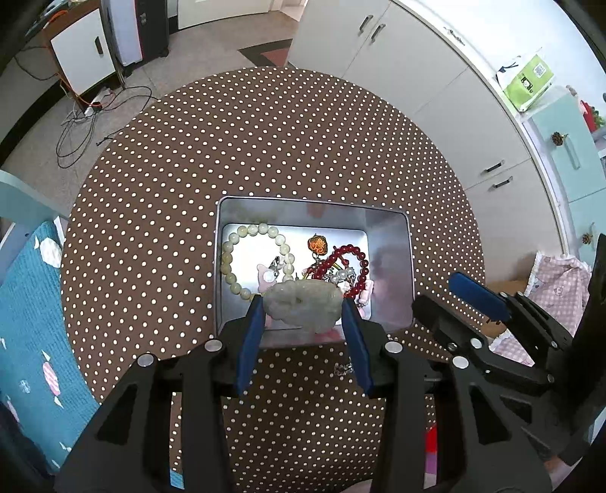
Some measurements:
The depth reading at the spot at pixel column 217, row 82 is 25.7 centimeters.
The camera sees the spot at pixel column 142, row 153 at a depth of 21.3 centimeters.
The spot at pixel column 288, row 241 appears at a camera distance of 24.7 centimeters.
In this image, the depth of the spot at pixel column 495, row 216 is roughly 81.4 centimeters.
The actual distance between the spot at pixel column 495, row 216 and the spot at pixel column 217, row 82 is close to 117.7 centimeters.
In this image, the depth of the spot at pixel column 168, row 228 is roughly 21.3 centimeters.
